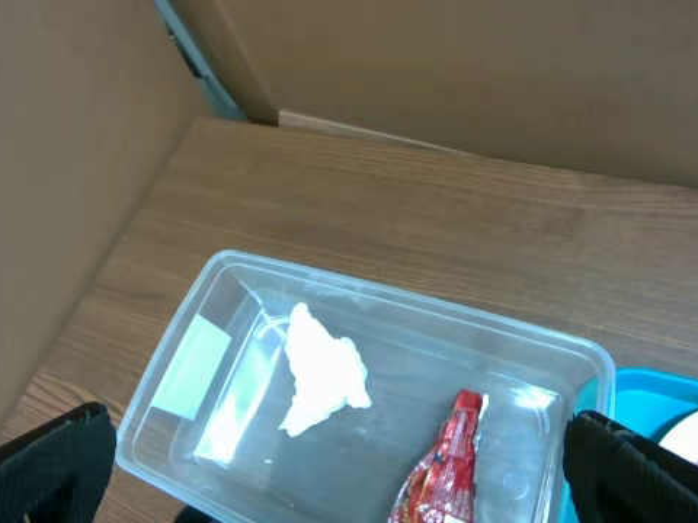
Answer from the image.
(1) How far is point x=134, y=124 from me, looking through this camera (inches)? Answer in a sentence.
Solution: Point x=134, y=124 appears at a camera distance of 22.9 inches.
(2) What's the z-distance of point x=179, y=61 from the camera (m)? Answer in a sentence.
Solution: The distance from the camera to point x=179, y=61 is 0.627 metres.
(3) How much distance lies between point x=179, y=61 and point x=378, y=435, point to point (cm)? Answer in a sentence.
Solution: Taking depth into account, point x=179, y=61 and point x=378, y=435 are 53.6 centimetres apart.
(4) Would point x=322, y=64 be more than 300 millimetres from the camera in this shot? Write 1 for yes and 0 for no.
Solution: 1
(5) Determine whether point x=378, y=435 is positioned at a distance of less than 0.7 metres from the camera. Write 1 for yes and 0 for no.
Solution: 1
